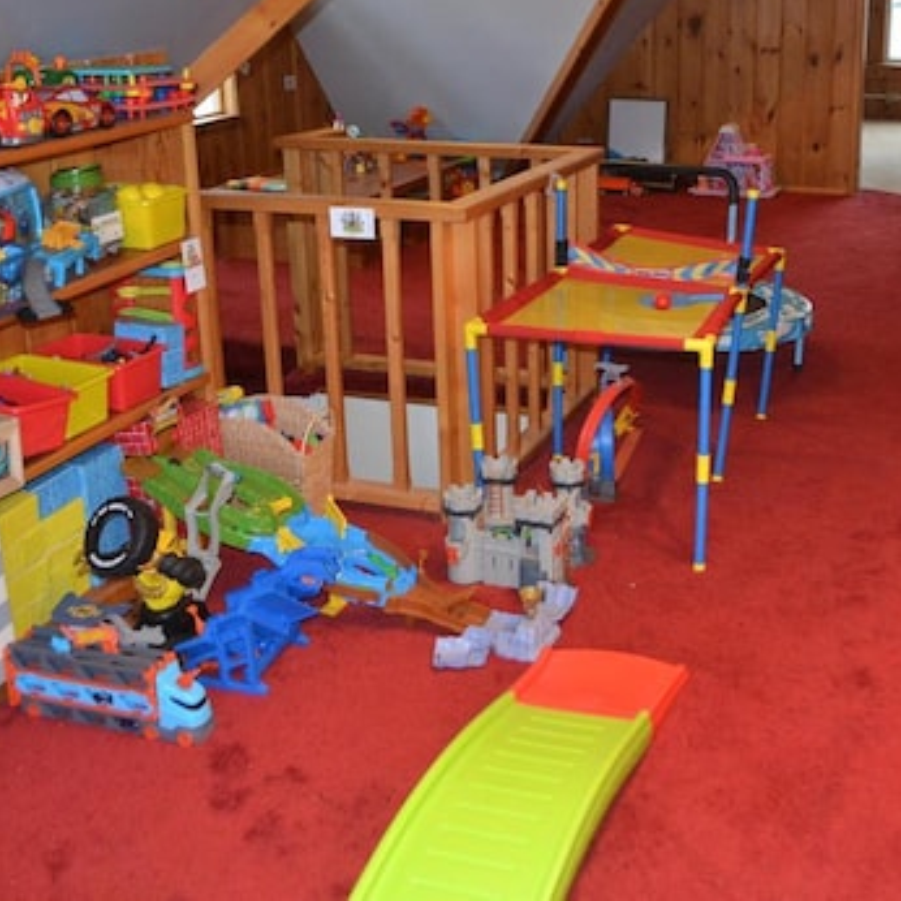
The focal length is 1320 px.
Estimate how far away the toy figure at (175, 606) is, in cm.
296.7
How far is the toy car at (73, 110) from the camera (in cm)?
311.9
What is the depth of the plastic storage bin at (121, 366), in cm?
342.8
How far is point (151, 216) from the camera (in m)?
3.455
